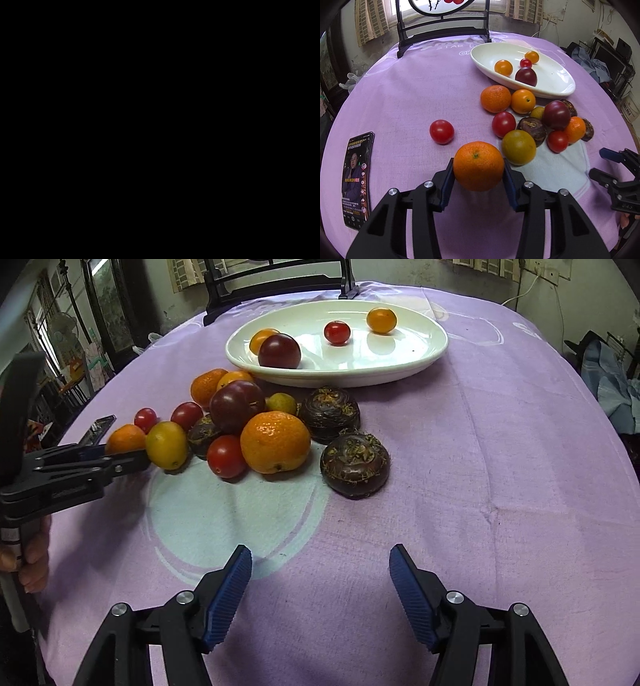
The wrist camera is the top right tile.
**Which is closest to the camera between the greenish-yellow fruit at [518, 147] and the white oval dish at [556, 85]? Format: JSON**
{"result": "greenish-yellow fruit"}

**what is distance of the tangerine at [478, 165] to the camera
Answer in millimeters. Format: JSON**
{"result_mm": 89}

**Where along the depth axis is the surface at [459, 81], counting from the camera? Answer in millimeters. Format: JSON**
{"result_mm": 220}

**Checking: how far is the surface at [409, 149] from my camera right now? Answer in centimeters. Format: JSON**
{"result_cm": 14.1}

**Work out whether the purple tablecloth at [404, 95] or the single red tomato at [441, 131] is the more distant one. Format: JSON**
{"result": "purple tablecloth"}

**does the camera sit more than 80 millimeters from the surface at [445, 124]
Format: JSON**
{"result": true}

